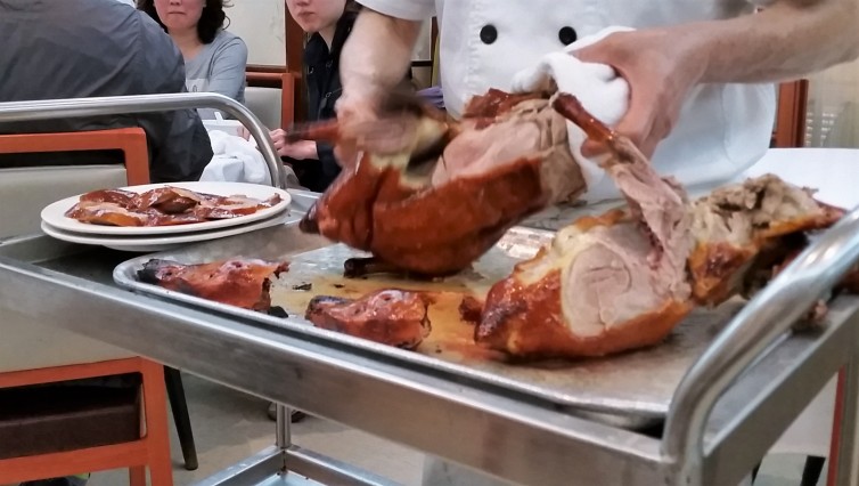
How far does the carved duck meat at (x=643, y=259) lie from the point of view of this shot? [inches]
45.1 inches from the camera.
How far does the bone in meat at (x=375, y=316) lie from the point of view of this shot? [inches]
44.4 inches from the camera.
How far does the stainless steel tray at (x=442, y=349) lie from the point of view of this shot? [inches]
43.9 inches from the camera.
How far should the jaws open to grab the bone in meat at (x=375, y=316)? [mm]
Looks like 41 millimeters.
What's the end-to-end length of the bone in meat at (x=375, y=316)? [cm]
Around 10.2 centimeters, longest side.
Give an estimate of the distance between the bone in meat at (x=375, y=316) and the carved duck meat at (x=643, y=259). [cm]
They're about 23.0 centimeters apart.
